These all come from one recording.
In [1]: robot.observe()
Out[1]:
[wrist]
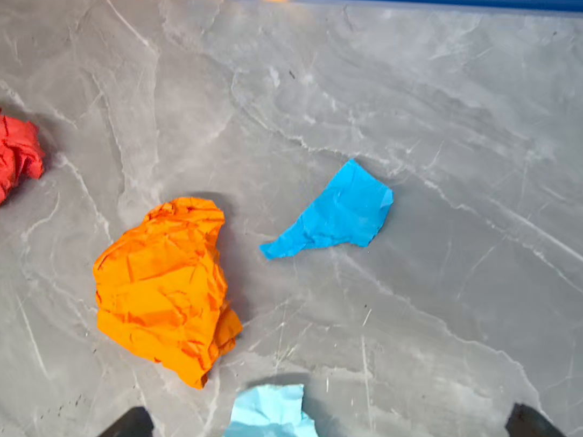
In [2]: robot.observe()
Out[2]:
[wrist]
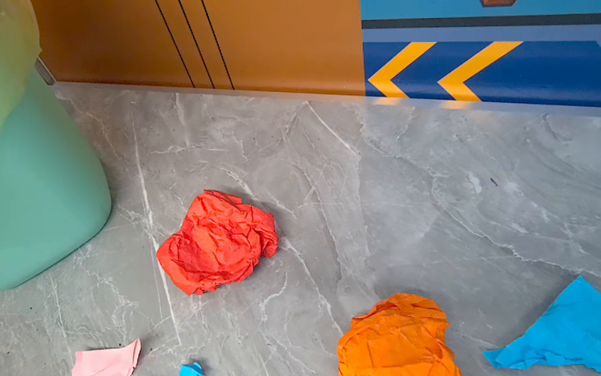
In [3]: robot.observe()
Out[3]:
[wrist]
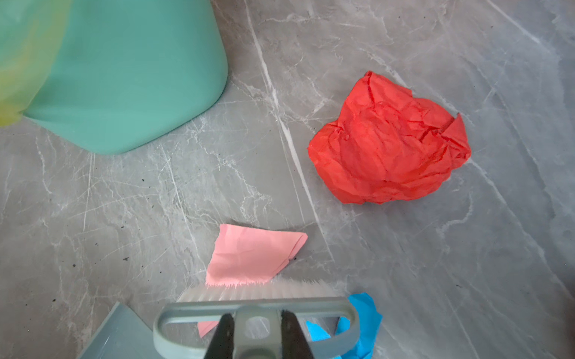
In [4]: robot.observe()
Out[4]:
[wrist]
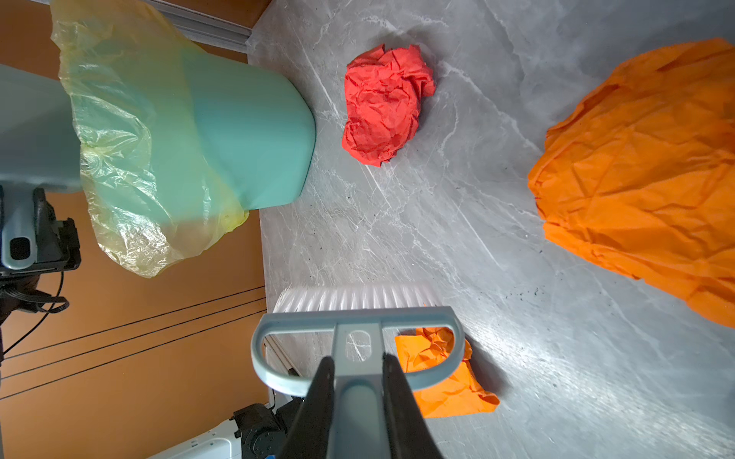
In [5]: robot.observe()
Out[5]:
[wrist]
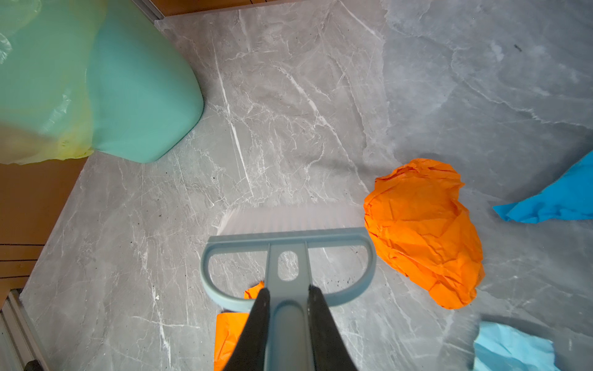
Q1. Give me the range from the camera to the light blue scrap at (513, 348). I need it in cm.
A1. 15.6 cm

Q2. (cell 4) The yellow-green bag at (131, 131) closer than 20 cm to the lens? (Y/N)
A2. N

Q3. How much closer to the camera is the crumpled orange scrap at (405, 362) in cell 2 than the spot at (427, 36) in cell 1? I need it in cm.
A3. 5.3 cm

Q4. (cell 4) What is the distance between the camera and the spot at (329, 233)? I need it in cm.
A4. 41.0 cm

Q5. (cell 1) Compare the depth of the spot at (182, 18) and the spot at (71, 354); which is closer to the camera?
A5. the spot at (71, 354)

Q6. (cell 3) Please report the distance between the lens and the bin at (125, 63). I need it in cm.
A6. 16.7 cm

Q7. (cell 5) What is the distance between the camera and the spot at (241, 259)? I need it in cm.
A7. 27.2 cm

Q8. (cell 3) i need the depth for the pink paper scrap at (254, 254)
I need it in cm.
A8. 20.8 cm

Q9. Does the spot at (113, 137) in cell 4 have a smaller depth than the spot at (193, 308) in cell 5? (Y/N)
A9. Y

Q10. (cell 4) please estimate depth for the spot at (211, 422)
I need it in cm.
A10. 74.3 cm

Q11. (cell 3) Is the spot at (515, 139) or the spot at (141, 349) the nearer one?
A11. the spot at (141, 349)

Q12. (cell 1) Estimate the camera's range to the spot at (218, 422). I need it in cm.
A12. 22.7 cm

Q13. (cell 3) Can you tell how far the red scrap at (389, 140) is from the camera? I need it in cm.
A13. 21.5 cm

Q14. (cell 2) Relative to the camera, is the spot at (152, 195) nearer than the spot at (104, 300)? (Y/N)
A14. N

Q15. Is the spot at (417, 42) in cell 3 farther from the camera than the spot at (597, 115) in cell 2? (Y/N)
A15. N

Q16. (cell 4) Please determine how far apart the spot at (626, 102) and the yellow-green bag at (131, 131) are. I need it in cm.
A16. 37.1 cm

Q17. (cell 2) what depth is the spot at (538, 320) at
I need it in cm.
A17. 29.9 cm

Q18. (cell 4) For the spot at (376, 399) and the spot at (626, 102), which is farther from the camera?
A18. the spot at (626, 102)

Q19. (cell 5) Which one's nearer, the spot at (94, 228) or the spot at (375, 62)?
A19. the spot at (375, 62)

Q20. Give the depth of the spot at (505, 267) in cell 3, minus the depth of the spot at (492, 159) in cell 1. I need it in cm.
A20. -8.0 cm

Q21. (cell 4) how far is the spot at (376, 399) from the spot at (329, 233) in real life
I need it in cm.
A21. 33.8 cm

